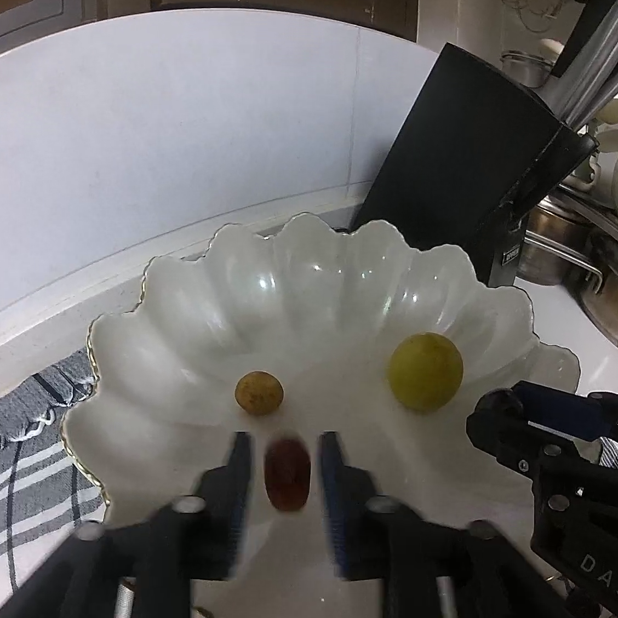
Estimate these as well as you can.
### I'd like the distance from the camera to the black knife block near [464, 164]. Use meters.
0.20 m

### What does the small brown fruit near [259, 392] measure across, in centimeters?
3 cm

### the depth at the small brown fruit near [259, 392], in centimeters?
19 cm

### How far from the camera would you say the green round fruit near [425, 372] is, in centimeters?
19 cm

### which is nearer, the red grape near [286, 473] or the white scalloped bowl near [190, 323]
the red grape

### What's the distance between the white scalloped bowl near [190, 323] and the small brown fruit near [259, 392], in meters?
0.07 m

